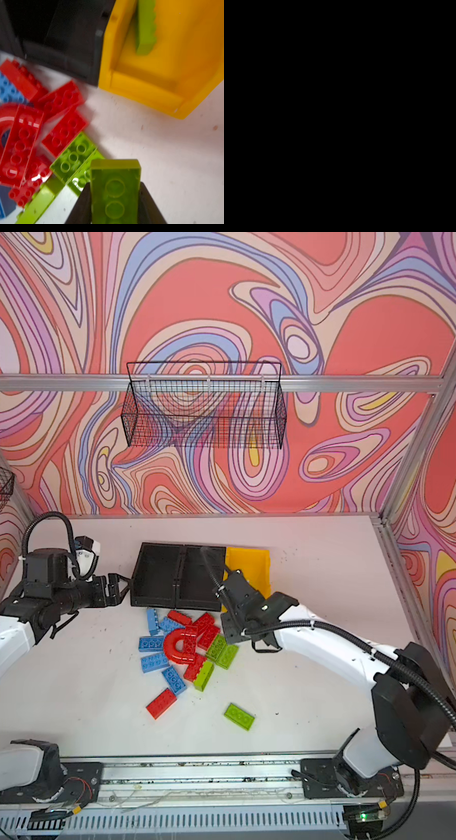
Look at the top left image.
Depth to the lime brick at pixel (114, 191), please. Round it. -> Around 9 centimetres.
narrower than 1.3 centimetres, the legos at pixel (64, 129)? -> No
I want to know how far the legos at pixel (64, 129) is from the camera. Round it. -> Close to 19 centimetres.
